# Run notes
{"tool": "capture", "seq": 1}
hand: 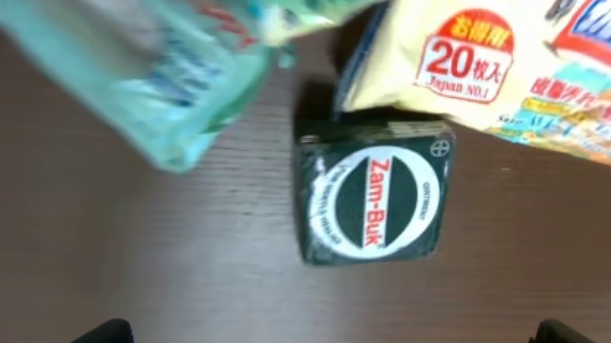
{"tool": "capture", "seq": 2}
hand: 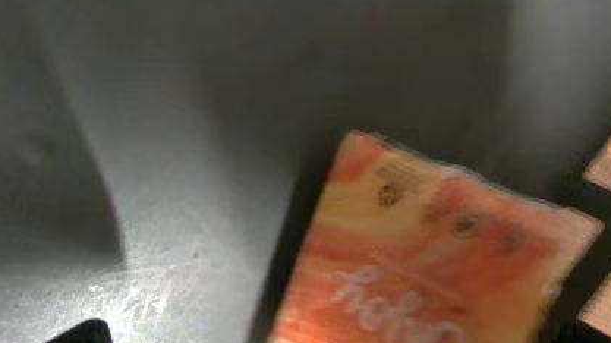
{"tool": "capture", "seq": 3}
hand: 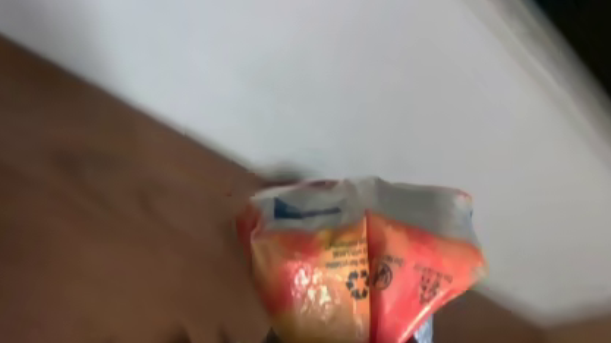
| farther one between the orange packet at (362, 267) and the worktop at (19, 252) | The worktop. |
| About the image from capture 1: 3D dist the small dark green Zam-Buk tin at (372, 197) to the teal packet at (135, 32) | 4.2 in. |
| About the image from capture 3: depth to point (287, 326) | 3.0 in. |
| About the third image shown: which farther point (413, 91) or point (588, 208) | Point (588, 208). |
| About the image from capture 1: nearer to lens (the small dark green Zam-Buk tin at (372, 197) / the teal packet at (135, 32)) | The teal packet. |
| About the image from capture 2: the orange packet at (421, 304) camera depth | 3.8 in. |
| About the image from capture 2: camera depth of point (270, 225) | 4.9 in. |
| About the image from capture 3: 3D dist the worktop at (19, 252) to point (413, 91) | 16.1 in. |
